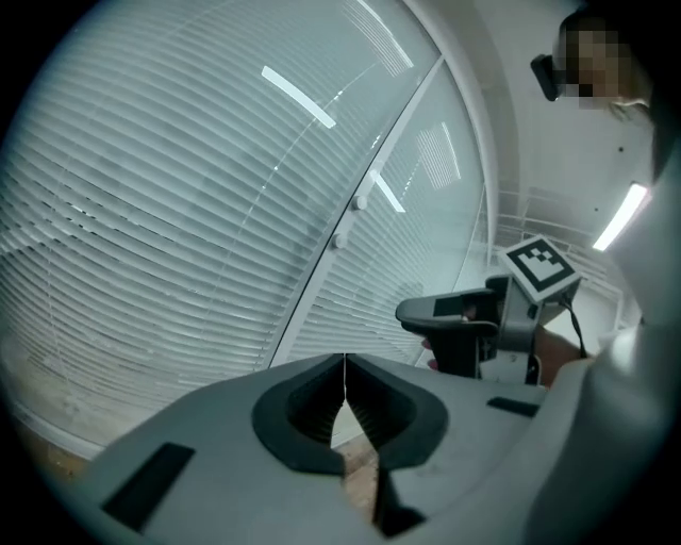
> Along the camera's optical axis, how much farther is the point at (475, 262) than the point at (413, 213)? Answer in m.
The additional distance from the camera to the point at (475, 262), beyond the point at (413, 213), is 0.872 meters.
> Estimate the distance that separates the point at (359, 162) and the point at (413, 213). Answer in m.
Between the point at (359, 162) and the point at (413, 213), the distance is 0.291 meters.
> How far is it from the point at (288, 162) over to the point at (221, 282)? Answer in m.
The vector from the point at (288, 162) to the point at (221, 282) has a length of 0.253 meters.
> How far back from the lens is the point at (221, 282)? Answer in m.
The point at (221, 282) has a depth from the camera of 0.251 meters.
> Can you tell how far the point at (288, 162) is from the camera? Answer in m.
From the lens, the point at (288, 162) is about 0.257 meters away.
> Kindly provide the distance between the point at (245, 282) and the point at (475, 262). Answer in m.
The actual distance between the point at (245, 282) and the point at (475, 262) is close to 1.948 meters.
